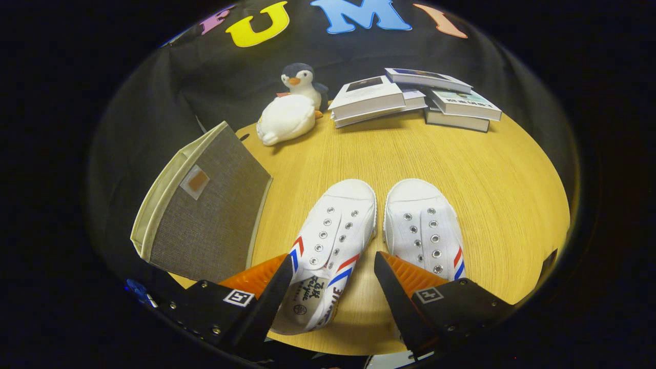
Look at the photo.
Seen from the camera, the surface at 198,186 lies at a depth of 6.6 inches.
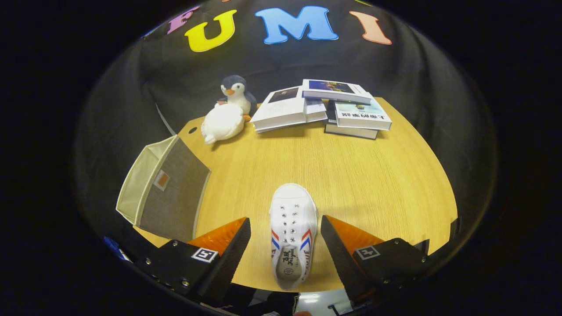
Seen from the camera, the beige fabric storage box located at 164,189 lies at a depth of 8.8 inches.
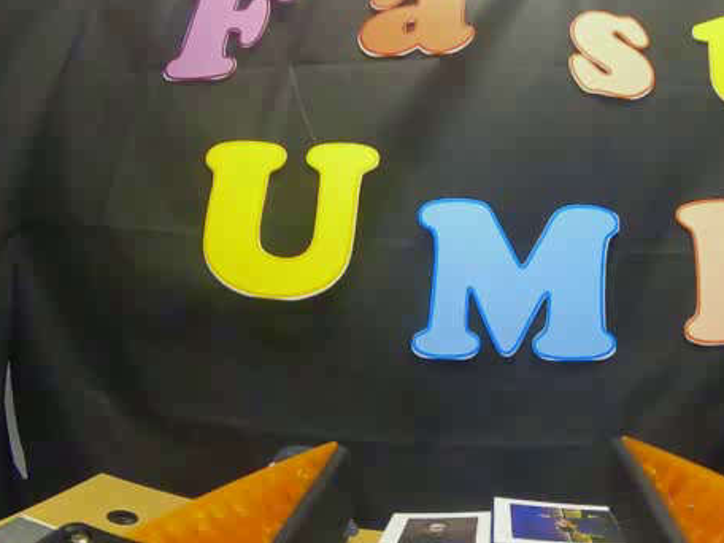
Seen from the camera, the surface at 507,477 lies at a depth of 32.6 inches.
